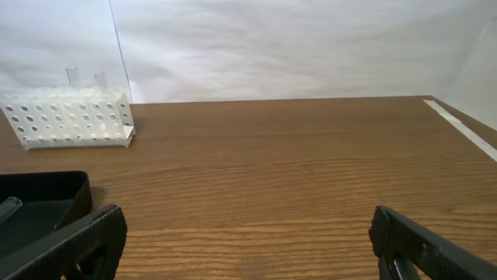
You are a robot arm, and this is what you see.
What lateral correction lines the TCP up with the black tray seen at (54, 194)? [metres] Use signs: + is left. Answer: +0.265
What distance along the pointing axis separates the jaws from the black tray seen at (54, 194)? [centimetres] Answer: 15.2
